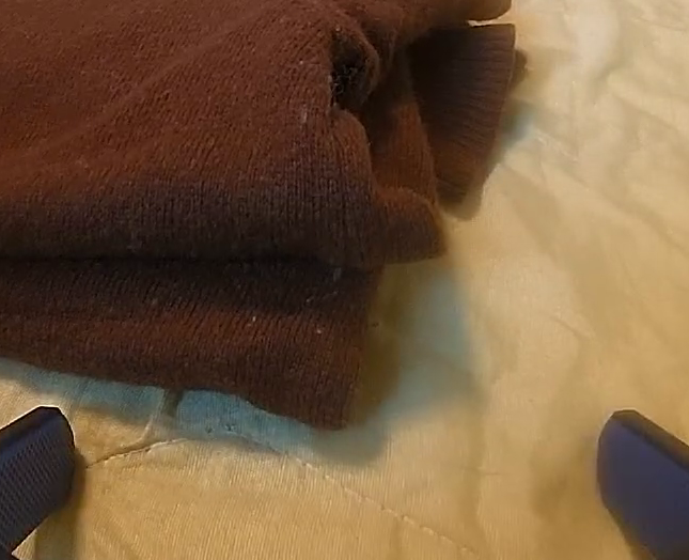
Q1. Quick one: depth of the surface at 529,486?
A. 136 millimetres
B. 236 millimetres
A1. A

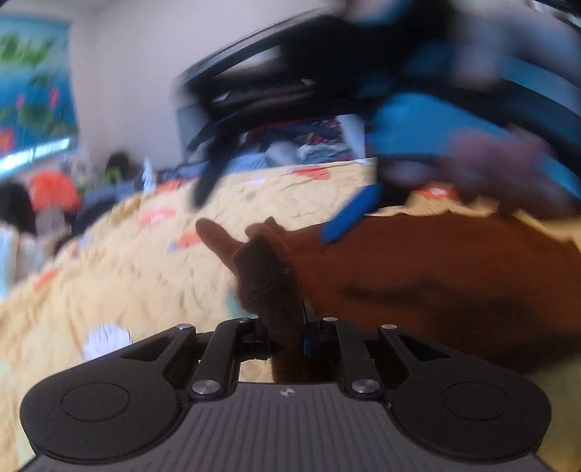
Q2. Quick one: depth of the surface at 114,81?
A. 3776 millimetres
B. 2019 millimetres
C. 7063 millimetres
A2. B

